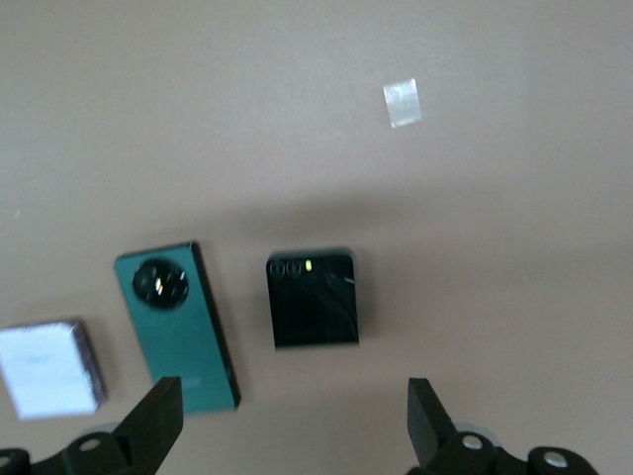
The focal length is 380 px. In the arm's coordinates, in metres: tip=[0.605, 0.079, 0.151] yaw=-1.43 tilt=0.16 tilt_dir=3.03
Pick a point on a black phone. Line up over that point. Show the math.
Black phone: pixel (312, 298)
Going straight down, the gripper lands at: (313, 275)
Offset right in the picture ≈ -0.002 m
Offset up in the picture ≈ -0.020 m
Picture right, in the arm's axes = (cos(yaw), sin(yaw)) = (cos(-1.43), sin(-1.43)) = (0.140, -0.990)
Picture up, in the arm's axes = (-sin(yaw), cos(yaw)) = (0.990, 0.140)
Move = offset right × picture right + offset up × picture up = -0.002 × (0.140, -0.990) + (-0.020) × (0.990, 0.140) = (-0.020, -0.001) m
New position = tip + move = (0.605, 0.079) + (-0.020, -0.001) = (0.585, 0.078) m
Distance to move = √((-0.020)² + (-0.001)²) = 0.02002 m
Lined up before the move (within 0.02 m)? 0.02002 ≥ 0.02, so no
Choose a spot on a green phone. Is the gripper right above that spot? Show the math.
Green phone: pixel (186, 336)
Going straight down, the gripper lands at: (313, 275)
Offset right in the picture ≈ -0.111 m
Offset up in the picture ≈ -0.058 m
Picture right, in the arm's axes = (cos(yaw), sin(yaw)) = (cos(-1.43), sin(-1.43)) = (0.140, -0.990)
Picture up, in the arm's axes = (-sin(yaw), cos(yaw)) = (0.990, 0.140)
Move = offset right × picture right + offset up × picture up = -0.111 × (0.140, -0.990) + (-0.058) × (0.990, 0.140) = (-0.073, 0.102) m
New position = tip + move = (0.605, 0.079) + (-0.073, 0.102) = (0.532, 0.181) m
Distance to move = √((-0.073)² + 0.102²) = 0.125 m
Lined up (within 0.02 m)? 0.125 ≥ 0.02, so no
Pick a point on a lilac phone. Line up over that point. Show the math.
Lilac phone: pixel (50, 368)
Going straight down, the gripper lands at: (313, 275)
Offset right in the picture ≈ -0.234 m
Offset up in the picture ≈ -0.086 m
Picture right, in the arm's axes = (cos(yaw), sin(yaw)) = (cos(-1.43), sin(-1.43)) = (0.140, -0.990)
Picture up, in the arm's axes = (-sin(yaw), cos(yaw)) = (0.990, 0.140)
Move = offset right × picture right + offset up × picture up = -0.234 × (0.140, -0.990) + (-0.086) × (0.990, 0.140) = (-0.118, 0.220) m
New position = tip + move = (0.605, 0.079) + (-0.118, 0.220) = (0.487, 0.299) m
Distance to move = √((-0.118)² + 0.220²) = 0.250 m
Lined up before the move (within 0.02 m)? 0.250 ≥ 0.02, so no
